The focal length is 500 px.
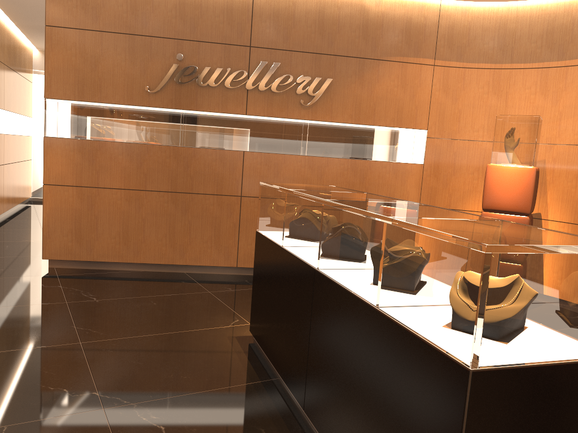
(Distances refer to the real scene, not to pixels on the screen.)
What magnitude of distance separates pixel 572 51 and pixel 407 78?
1.72 meters

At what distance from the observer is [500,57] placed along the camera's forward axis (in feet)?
18.8

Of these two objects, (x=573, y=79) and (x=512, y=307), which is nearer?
(x=512, y=307)

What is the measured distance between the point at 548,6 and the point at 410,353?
5.21m

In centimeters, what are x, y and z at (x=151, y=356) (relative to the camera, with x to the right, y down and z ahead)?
(-95, 96, 344)

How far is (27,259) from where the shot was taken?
5.92 m

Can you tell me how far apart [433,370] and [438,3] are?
17.1 ft

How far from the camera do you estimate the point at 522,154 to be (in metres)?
4.98

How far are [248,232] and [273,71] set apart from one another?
1.83 m

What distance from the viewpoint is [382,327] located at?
196 cm

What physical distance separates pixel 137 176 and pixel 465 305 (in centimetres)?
466

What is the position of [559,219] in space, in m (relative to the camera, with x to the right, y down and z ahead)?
(2.94, 0.03, 5.46)

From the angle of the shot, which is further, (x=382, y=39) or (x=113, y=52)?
(x=382, y=39)

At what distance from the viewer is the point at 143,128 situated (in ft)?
18.0

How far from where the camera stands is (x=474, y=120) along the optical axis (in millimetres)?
5877

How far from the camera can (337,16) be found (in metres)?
5.61

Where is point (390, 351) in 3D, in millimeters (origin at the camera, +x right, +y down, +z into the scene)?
(385, 511, 1891)

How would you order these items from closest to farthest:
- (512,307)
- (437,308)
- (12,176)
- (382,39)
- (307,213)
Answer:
(512,307) → (437,308) → (307,213) → (382,39) → (12,176)

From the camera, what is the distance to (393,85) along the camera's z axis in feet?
19.0

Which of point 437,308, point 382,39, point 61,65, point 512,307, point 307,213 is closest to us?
point 512,307

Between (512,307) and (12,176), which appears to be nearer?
(512,307)

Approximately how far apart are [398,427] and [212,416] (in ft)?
4.09

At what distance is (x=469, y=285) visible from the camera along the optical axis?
1.49 m
